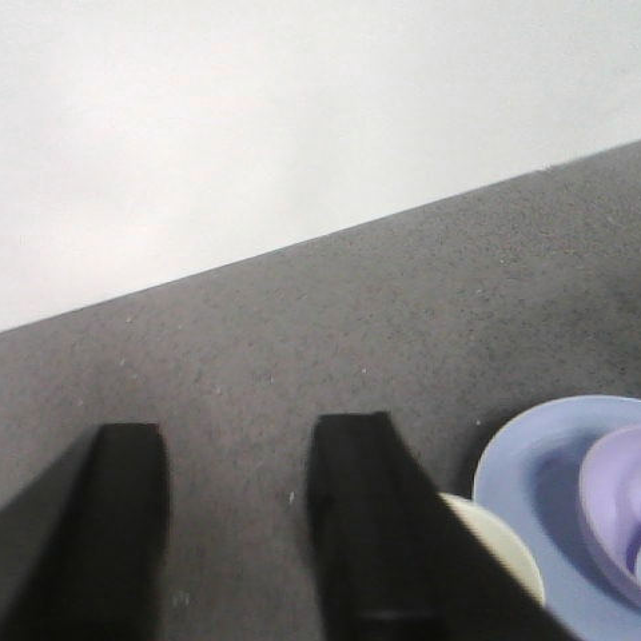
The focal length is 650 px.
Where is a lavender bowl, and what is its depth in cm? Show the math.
Pixel: (629, 481)
Edges: (629, 428), (629, 598)
Apparent span = 598 - 428 = 170 px
Real span ≈ 11.3 cm
Depth = focal length * real span / apparent span = 650 * 11.3 / 170 = 43.2 cm
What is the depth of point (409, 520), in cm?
8.6
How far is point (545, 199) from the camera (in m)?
0.723
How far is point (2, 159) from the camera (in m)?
0.535
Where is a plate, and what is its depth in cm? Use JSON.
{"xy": [525, 481], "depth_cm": 47.4}
